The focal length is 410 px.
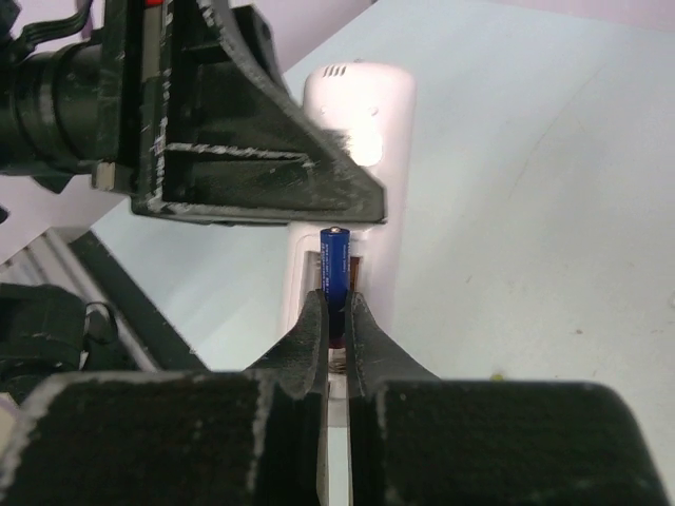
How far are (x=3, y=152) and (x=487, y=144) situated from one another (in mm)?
461

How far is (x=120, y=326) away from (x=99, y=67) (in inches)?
14.85

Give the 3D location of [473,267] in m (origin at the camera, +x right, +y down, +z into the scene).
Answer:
(0.132, 0.011, 0.415)

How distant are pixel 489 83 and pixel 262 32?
448mm

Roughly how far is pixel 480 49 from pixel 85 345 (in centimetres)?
62.8

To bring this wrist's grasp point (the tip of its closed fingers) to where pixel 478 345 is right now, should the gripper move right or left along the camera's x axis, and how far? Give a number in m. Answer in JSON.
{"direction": "right", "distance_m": 0.124}

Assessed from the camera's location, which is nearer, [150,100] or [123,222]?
[150,100]

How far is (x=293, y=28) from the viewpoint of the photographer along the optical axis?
0.701 metres

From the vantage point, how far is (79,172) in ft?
0.636

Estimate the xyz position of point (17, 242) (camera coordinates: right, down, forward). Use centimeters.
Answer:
(-45.1, -1.8, 56.6)

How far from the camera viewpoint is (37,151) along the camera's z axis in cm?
18.5

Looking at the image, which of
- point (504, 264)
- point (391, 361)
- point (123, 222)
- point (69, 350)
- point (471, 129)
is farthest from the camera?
point (123, 222)

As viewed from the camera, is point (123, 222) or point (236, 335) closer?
point (236, 335)

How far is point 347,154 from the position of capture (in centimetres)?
15.4

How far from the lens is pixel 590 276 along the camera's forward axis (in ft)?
1.256

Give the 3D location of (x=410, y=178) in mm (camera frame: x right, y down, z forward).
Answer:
(83, -93, 497)

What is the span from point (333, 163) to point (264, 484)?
0.125 metres

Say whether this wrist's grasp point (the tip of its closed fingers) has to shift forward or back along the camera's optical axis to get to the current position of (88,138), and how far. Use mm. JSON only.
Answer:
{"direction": "forward", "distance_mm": 25}

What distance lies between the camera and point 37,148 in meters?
0.184

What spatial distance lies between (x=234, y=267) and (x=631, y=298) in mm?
405

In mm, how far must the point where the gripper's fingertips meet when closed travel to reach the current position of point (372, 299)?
16

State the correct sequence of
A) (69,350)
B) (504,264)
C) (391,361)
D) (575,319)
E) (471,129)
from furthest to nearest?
(471,129) → (504,264) → (575,319) → (69,350) → (391,361)

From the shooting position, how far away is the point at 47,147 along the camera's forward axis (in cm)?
18.2

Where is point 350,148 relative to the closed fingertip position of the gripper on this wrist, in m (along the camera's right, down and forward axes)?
(0.004, -0.058, 0.006)

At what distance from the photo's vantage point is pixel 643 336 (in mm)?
344

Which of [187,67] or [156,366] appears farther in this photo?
[156,366]

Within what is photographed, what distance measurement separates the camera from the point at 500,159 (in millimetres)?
480
